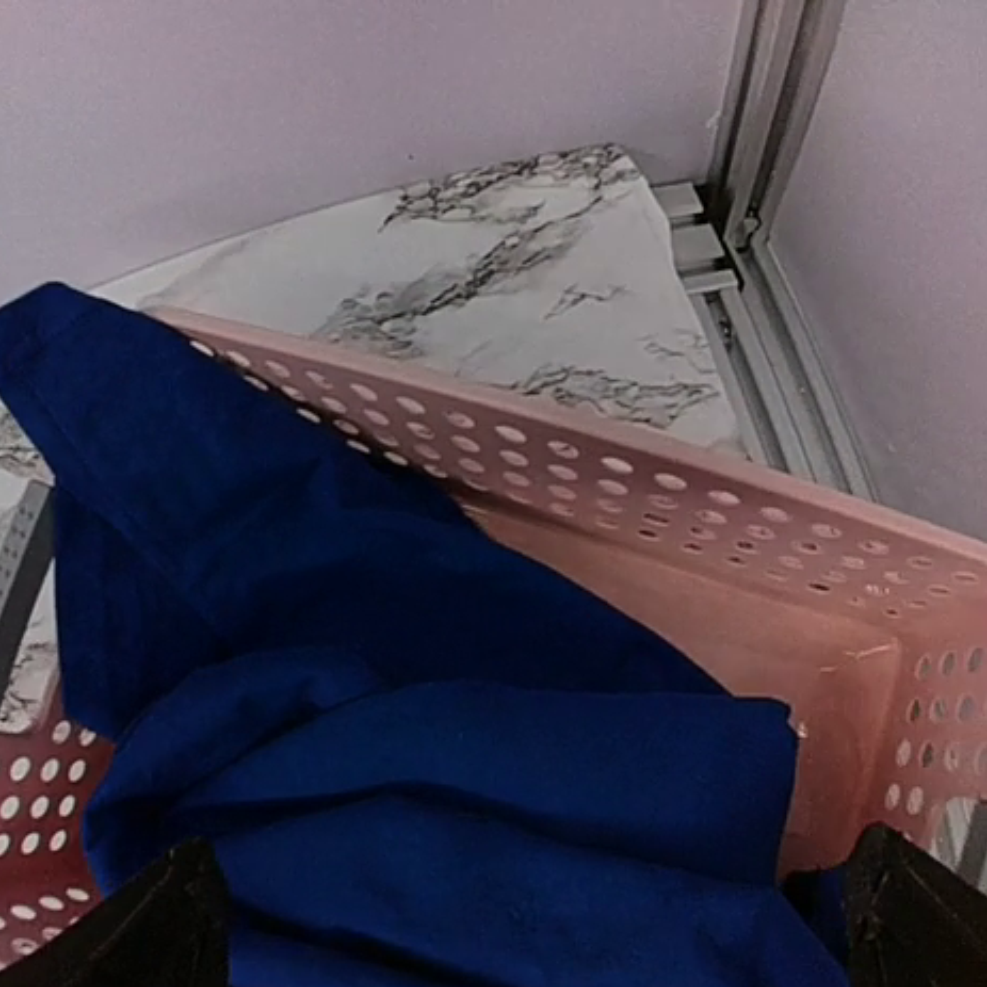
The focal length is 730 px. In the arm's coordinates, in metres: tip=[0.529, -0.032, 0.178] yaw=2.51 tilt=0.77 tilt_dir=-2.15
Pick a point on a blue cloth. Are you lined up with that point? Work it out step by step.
Blue cloth: pixel (476, 800)
Spot straight below the gripper: (552, 824)
Error right in the image ≈ -0.019 m
Error up in the image ≈ 0.006 m
Image right, in the arm's axes = (cos(yaw), sin(yaw)) = (cos(2.51), sin(2.51)) = (-0.807, 0.590)
Image up, in the arm's axes = (-sin(yaw), cos(yaw)) = (-0.590, -0.807)
Move = error right · image right + error up · image up = -0.019 · (-0.807, 0.590) + 0.006 · (-0.590, -0.807) = (0.012, -0.016) m
Goal = tip + move = (0.529, -0.032) + (0.012, -0.016) = (0.541, -0.048) m
Distance to move = √(0.012² + (-0.016)²) = 0.02000 m
Lined up (within 0.02 m)? 0.02000 ≥ 0.02, so no
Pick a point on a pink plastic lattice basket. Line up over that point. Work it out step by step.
Pink plastic lattice basket: pixel (909, 638)
Spot straight below the gripper: (552, 824)
Error right in the image ≈ 0.125 m
Error up in the image ≈ 0.048 m
Image right, in the arm's axes = (cos(yaw), sin(yaw)) = (cos(2.51), sin(2.51)) = (-0.807, 0.590)
Image up, in the arm's axes = (-sin(yaw), cos(yaw)) = (-0.590, -0.807)
Move = error right · image right + error up · image up = 0.125 · (-0.807, 0.590) + 0.048 · (-0.590, -0.807) = (-0.129, 0.035) m
Goal = tip + move = (0.529, -0.032) + (-0.129, 0.035) = (0.400, 0.003) m
Distance to move = √((-0.129)² + 0.035²) = 0.134 m
Already lined up (within 0.02 m)? 0.134 ≥ 0.02, so no
